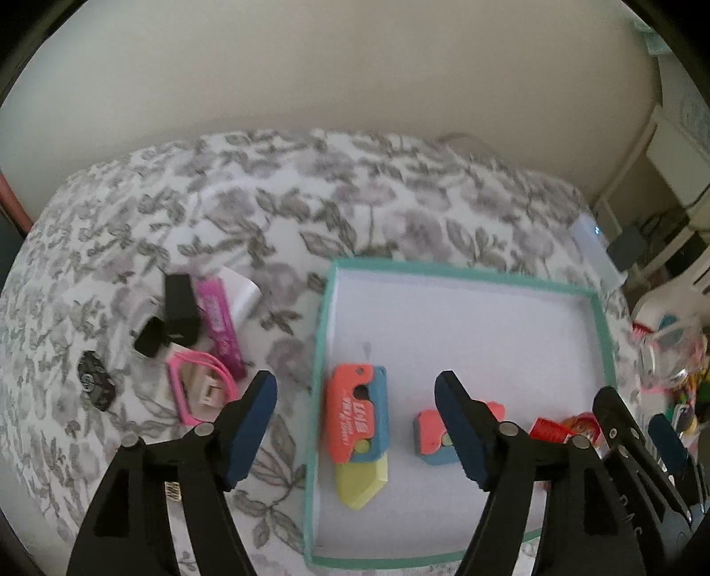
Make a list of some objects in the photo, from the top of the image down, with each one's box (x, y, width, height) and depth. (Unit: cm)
- white tray: [304, 259, 311, 310], 21.9 cm
- white power adapter: [217, 266, 44, 64], 21.0 cm
- black rectangular box: [164, 274, 37, 73], 18.1 cm
- pink plastic frame: [167, 350, 73, 76], 18.3 cm
- beige plastic part: [185, 375, 41, 47], 17.8 cm
- yellow block: [335, 453, 53, 57], 15.7 cm

